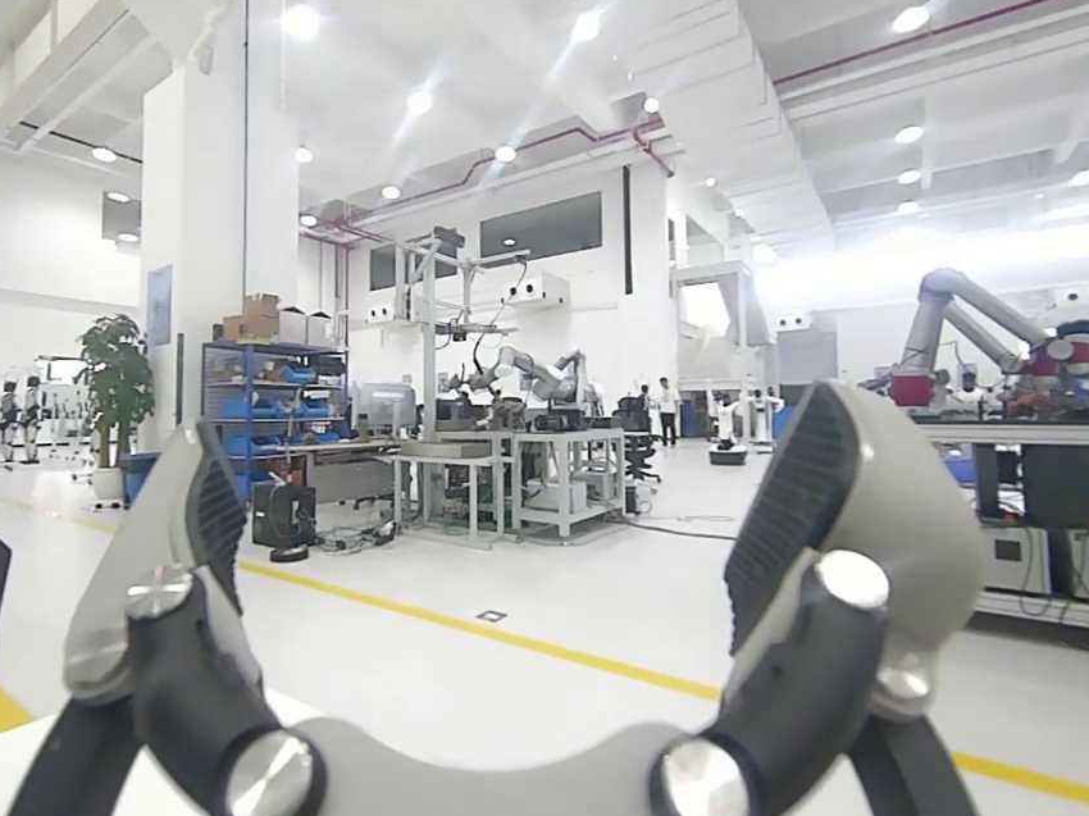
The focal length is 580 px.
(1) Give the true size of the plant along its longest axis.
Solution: about 1.16 metres
